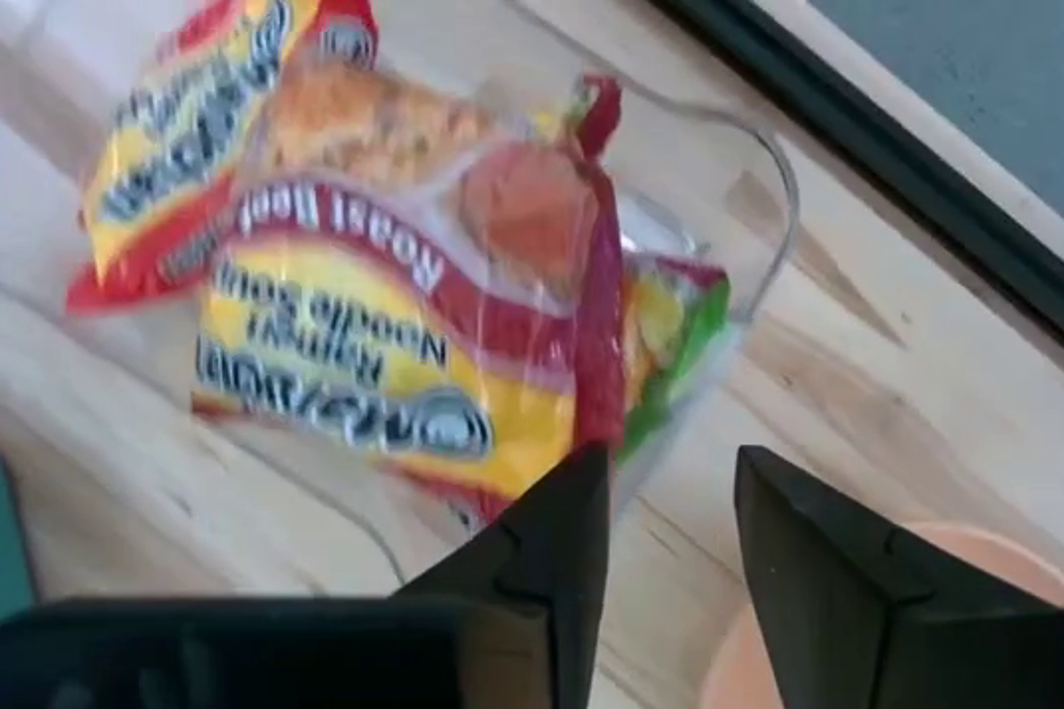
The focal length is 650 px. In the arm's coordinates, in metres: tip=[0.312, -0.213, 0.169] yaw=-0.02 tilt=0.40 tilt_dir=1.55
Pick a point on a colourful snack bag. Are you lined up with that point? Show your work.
Colourful snack bag: at (159, 185)
Going straight down, the gripper lands at: (651, 434)
Error right in the picture ≈ -0.157 m
Error up in the picture ≈ 0.078 m
Picture right, in the arm's axes = (cos(yaw), sin(yaw)) = (cos(-0.02), sin(-0.02)) = (1.000, -0.020)
Picture up, in the arm's axes = (-sin(yaw), cos(yaw)) = (0.020, 1.000)
Move = error right · picture right + error up · picture up = -0.157 · (1.000, -0.020) + 0.078 · (0.020, 1.000) = (-0.155, 0.081) m
Target = tip + move = (0.312, -0.213) + (-0.155, 0.081) = (0.157, -0.132) m
Distance to move = √((-0.155)² + 0.081²) = 0.175 m
Lined up (within 0.02 m)? 0.175 ≥ 0.02, so no
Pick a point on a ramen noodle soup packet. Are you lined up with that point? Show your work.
Ramen noodle soup packet: at (409, 308)
Going straight down, the gripper lands at: (651, 434)
Error right in the picture ≈ -0.061 m
Error up in the picture ≈ 0.033 m
Picture right, in the arm's axes = (cos(yaw), sin(yaw)) = (cos(-0.02), sin(-0.02)) = (1.000, -0.020)
Picture up, in the arm's axes = (-sin(yaw), cos(yaw)) = (0.020, 1.000)
Move = error right · picture right + error up · picture up = -0.061 · (1.000, -0.020) + 0.033 · (0.020, 1.000) = (-0.060, 0.034) m
Target = tip + move = (0.312, -0.213) + (-0.060, 0.034) = (0.252, -0.179) m
Distance to move = √((-0.060)² + 0.034²) = 0.069 m
Lined up (within 0.02 m)? 0.069 ≥ 0.02, so no
